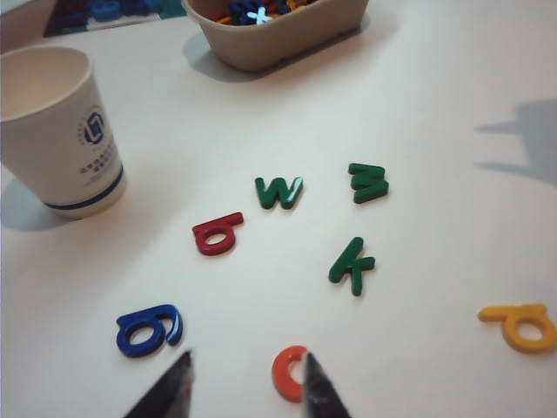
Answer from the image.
Which direction, left or right, in the camera's frame, would you tell someone to slide the gripper so it sits level with the paper cup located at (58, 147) side to side?
Answer: Left
Nudging the paper cup so it sits nearer the image's vertical centre line means moving it which way, right or left?
Answer: Right
